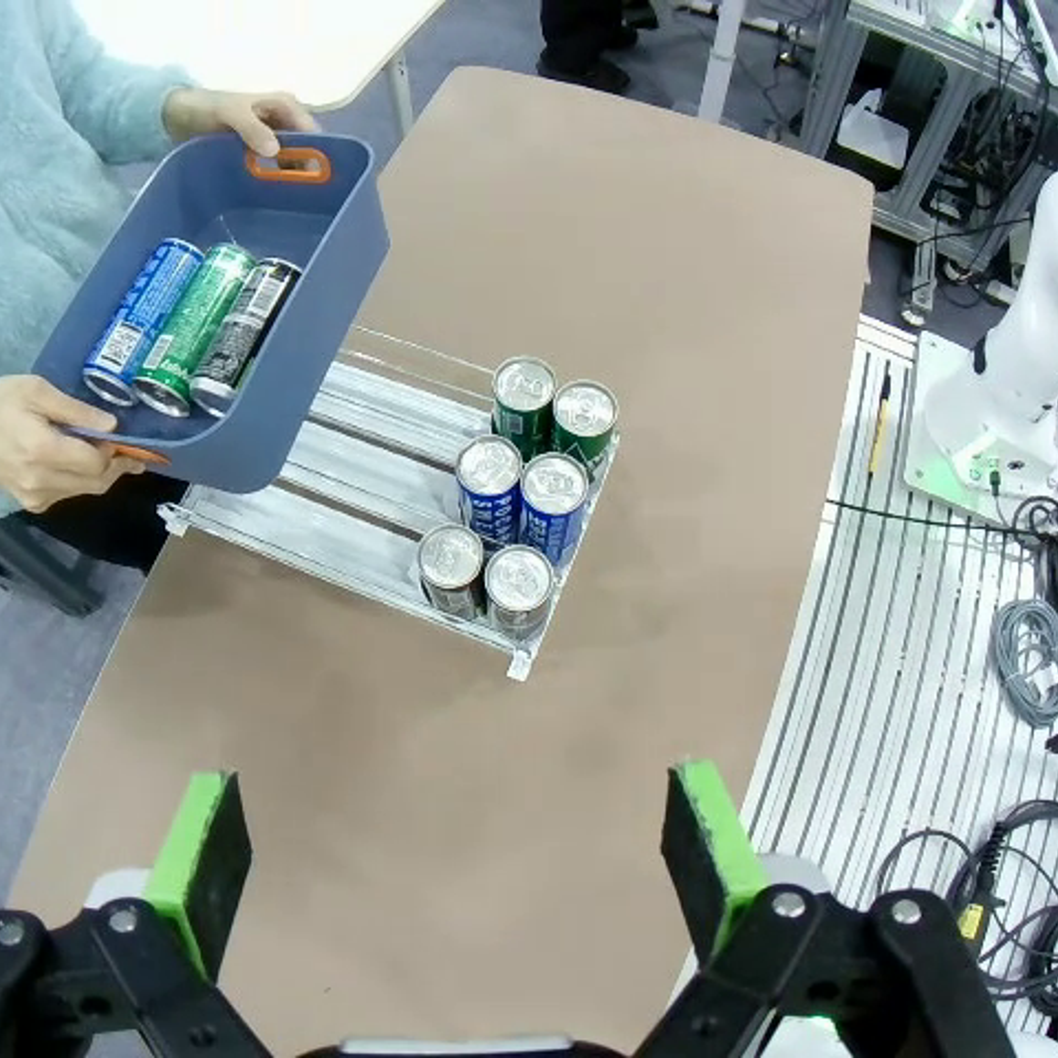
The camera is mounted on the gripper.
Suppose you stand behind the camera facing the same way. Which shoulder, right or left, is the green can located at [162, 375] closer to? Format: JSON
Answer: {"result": "left"}
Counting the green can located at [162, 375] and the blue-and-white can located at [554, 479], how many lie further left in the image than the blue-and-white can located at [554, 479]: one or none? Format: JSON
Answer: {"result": "one"}
